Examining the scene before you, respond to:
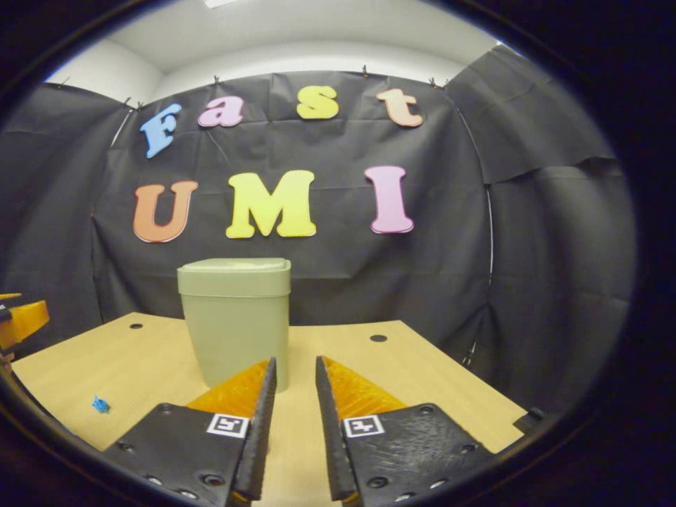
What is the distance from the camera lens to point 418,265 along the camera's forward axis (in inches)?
33.48

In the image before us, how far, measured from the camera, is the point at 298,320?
830 millimetres

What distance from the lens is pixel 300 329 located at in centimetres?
75.1

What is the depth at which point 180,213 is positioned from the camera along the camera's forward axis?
0.74 metres

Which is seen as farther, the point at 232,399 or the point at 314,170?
the point at 314,170

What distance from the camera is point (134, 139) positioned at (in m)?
0.65

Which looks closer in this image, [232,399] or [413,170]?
[232,399]

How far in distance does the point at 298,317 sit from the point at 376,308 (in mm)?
311

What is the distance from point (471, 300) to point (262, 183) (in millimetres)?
1060

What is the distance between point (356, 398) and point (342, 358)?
1.735 ft

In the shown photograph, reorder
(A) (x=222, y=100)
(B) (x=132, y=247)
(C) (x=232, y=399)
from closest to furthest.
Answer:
(C) (x=232, y=399) < (B) (x=132, y=247) < (A) (x=222, y=100)

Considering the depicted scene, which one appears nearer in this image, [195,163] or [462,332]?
[195,163]

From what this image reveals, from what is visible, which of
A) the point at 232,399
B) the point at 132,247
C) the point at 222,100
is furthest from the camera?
the point at 222,100

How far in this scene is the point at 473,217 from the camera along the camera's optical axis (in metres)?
0.85

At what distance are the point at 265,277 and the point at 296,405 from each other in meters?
0.30

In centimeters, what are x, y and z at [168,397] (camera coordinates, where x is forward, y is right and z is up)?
(26.0, -32.3, -33.4)

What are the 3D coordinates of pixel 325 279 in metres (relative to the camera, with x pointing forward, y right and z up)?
(0.838, -0.045, -0.112)

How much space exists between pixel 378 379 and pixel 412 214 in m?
0.66

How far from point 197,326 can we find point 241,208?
0.61 meters

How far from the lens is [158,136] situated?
691 millimetres

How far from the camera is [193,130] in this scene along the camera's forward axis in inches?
29.34

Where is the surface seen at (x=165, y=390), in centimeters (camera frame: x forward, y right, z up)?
(28.0, -34.7, -33.4)

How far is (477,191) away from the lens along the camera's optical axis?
0.84 meters
